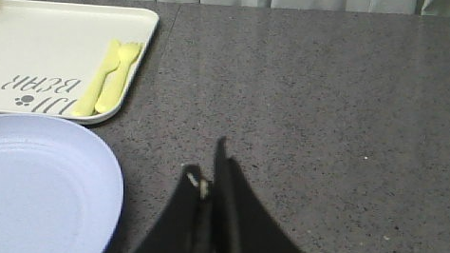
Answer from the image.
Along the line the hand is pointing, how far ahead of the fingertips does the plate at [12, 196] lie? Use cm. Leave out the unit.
23.7
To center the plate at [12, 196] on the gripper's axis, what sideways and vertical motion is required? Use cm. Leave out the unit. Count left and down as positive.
(+16.6, +16.9)
